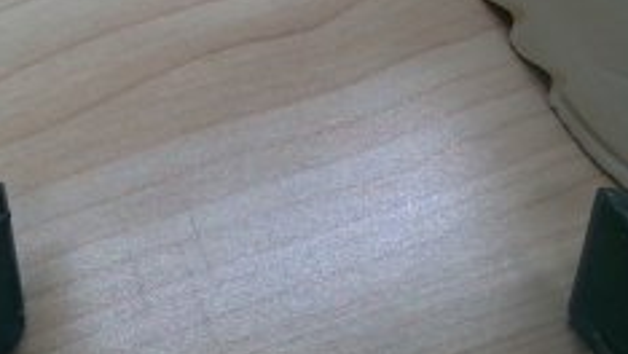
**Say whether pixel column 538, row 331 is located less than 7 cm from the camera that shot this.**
no

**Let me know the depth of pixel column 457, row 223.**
~11.2 cm

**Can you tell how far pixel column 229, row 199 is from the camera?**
~10.8 cm

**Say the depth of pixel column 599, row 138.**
~11.7 cm

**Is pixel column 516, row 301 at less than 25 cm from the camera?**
yes

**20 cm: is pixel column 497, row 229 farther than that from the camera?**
no

